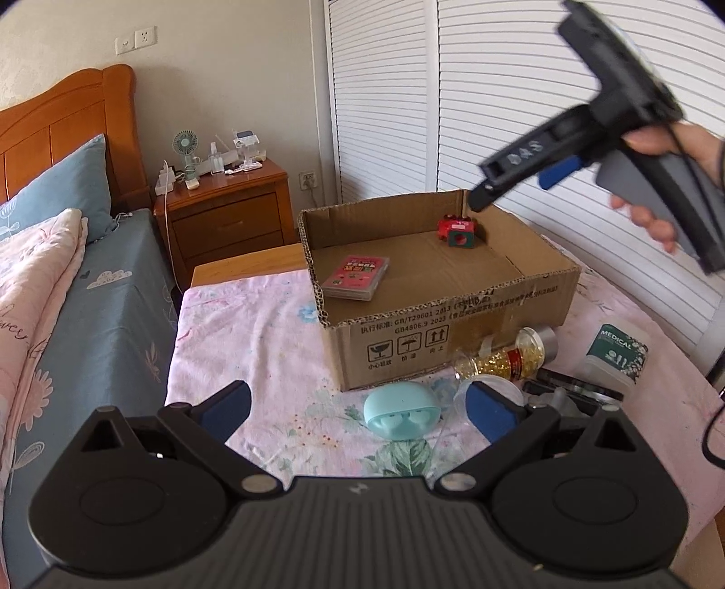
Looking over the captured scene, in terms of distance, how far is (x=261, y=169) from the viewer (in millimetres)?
1053

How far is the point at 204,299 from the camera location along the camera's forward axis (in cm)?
35.7

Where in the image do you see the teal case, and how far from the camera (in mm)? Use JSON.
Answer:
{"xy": [401, 415], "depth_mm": 209}

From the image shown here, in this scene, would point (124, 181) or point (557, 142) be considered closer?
point (557, 142)

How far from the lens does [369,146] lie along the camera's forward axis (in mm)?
1021

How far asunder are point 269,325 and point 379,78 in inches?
32.96

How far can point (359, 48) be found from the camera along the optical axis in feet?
2.737

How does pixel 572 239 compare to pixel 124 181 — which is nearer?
pixel 572 239

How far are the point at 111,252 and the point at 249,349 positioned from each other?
69.8 centimetres

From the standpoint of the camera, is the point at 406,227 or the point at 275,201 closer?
the point at 406,227

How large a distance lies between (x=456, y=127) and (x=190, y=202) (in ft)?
2.560

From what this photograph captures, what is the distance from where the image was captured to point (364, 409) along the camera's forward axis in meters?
0.221

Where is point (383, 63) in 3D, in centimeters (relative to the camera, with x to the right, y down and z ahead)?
(7.8, -65.4, 75.8)

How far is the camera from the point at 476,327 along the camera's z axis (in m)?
0.237

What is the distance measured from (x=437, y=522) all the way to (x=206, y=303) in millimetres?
358

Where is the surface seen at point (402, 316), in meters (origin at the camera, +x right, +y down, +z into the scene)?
(0.030, 0.012, 0.213)

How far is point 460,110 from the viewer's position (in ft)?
1.936

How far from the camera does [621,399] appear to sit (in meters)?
0.169
